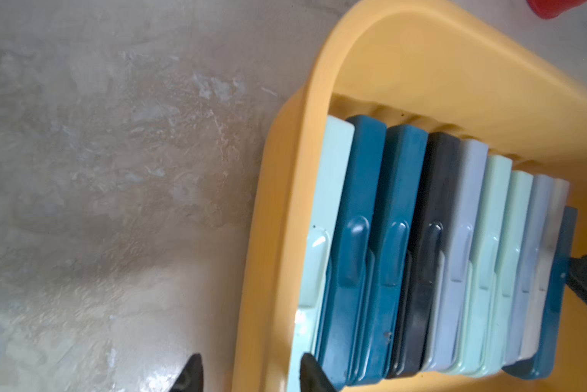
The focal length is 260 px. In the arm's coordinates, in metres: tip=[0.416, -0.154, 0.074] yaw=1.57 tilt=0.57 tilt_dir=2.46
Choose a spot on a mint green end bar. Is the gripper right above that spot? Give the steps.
Mint green end bar: at (331, 195)
Where the gripper would land: (258, 365)
Offset right in the image ≈ 0.043 m
Offset up in the image ≈ 0.060 m
Image right, in the arm's axes = (cos(yaw), sin(yaw)) = (cos(1.57), sin(1.57)) = (0.001, 1.000)
Image up, in the arm's axes = (-sin(yaw), cos(yaw)) = (-1.000, 0.001)
Move = offset right × image right + offset up × image up = 0.043 × (0.001, 1.000) + 0.060 × (-1.000, 0.001) = (-0.060, 0.043) m
Target = tip + move = (0.416, -0.154) + (-0.060, 0.043) = (0.356, -0.111) m
Length of the move = √((-0.060)² + 0.043²) = 0.074 m
Lined up (within 0.02 m)? 0.074 ≥ 0.02, so no
